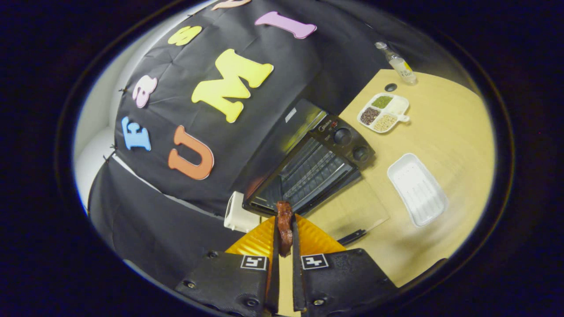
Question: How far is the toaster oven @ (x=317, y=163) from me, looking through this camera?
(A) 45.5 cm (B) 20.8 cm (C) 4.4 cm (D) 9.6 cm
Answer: A

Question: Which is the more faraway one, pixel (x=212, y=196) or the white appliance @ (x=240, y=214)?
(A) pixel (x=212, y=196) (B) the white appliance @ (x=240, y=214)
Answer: A

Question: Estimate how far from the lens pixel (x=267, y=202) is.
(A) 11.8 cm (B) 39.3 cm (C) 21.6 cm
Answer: B

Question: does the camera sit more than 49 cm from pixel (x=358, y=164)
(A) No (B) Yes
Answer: A

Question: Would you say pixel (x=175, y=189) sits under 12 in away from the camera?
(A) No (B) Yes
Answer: A

